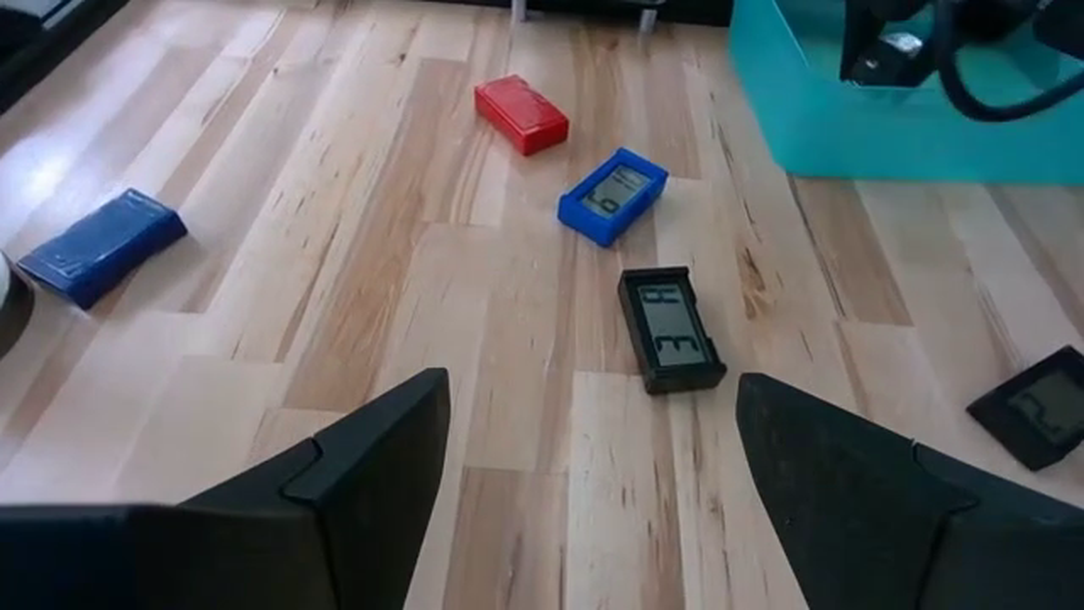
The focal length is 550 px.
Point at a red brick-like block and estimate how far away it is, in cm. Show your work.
Position in the image: (520, 116)
Opposite edges: (499, 133), (539, 94)
Apparent span = √((539 - 499)² + (133 - 94)²) = 56 px
True span ≈ 3.7 cm
Distance = focal length · true span / apparent span = 550 · 3.7 / 56 = 36.3 cm
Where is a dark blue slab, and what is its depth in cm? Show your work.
Position in the image: (99, 249)
Opposite edges: (82, 219), (125, 276)
Apparent span = √((125 - 82)² + (276 - 219)²) = 71 px
True span ≈ 3.6 cm
Distance = focal length · true span / apparent span = 550 · 3.6 / 71 = 27.9 cm
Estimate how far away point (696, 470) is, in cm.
23.0
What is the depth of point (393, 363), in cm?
25.2
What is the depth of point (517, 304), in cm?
27.7
